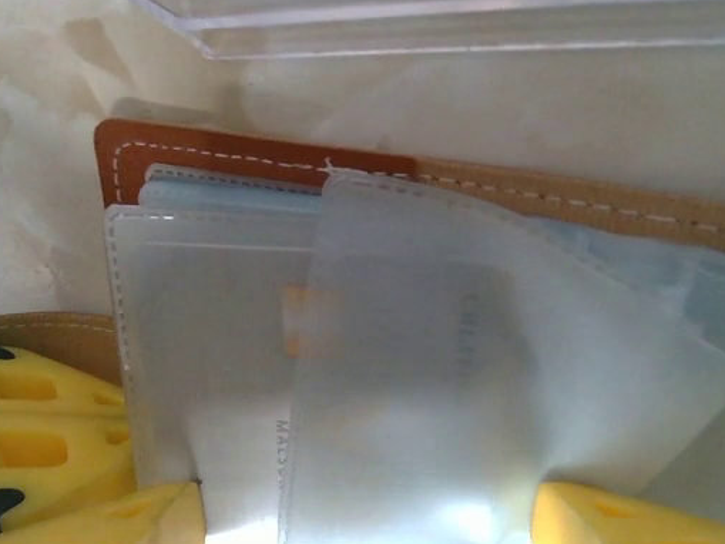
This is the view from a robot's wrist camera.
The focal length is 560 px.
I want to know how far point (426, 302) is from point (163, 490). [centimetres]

As the crow flies, point (426, 302) to point (163, 490) is 5 centimetres.

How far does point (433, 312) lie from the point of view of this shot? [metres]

Point (433, 312) appears at a camera distance of 0.08 metres.

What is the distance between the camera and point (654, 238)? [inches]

From the viewpoint of this photo, point (654, 238) is 3 inches away.

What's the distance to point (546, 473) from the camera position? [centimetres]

Relative to the camera, point (546, 473) sits at a depth of 8 centimetres.

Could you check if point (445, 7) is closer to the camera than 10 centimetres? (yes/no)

yes

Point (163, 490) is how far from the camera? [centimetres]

The estimated depth of point (163, 490) from the camera is 8 centimetres.

